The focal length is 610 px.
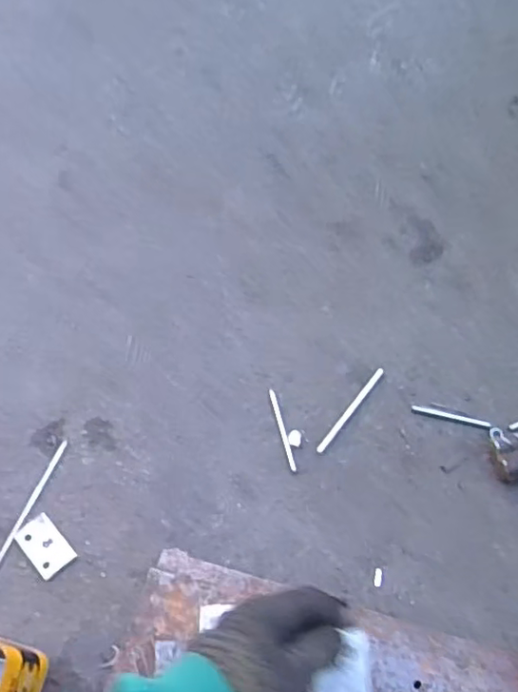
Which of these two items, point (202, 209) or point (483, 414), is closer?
point (483, 414)

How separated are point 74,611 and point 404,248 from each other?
0.59 metres

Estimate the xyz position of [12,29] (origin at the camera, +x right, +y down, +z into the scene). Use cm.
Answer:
(-39.6, -49.5, 113.1)

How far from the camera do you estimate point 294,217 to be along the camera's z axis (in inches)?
33.88

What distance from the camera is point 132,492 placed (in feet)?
2.21

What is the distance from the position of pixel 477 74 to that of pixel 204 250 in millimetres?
511

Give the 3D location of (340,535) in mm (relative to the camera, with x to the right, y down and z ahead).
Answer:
(88, 204, 624)

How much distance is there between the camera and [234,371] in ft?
2.43

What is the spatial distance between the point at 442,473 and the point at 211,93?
2.286 feet

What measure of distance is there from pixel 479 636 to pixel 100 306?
0.60 meters

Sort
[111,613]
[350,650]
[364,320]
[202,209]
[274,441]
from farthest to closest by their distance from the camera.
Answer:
[202,209]
[364,320]
[274,441]
[111,613]
[350,650]

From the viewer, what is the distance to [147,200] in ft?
3.06

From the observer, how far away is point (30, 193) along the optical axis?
0.95 meters

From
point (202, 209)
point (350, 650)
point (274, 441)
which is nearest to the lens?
point (350, 650)

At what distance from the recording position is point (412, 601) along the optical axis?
0.57m

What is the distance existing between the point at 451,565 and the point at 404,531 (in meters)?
0.06

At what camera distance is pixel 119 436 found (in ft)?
2.34

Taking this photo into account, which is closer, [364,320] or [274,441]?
[274,441]

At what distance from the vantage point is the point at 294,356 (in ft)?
2.45

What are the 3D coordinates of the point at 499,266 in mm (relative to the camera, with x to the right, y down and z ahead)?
(305, -93, 790)

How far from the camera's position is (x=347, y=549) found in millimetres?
615

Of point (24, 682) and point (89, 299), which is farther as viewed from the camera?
point (89, 299)

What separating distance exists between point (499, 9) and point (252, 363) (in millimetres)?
735
